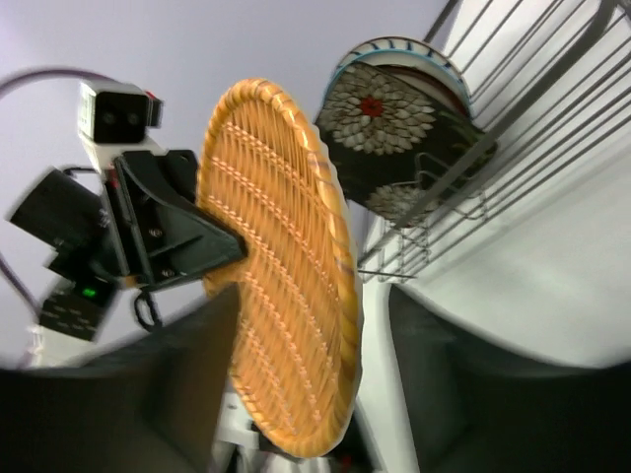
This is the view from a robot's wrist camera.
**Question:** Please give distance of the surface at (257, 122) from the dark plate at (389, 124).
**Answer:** Somewhere around 11.8 inches.

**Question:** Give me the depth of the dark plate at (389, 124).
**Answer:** Approximately 17.8 inches.

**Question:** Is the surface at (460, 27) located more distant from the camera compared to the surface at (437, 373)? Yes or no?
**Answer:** Yes.

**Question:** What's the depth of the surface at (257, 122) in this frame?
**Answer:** Somewhere near 7.3 inches.

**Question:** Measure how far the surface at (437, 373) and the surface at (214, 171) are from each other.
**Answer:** 7.7 inches

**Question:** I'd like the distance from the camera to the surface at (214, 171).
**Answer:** Somewhere near 9.4 inches.

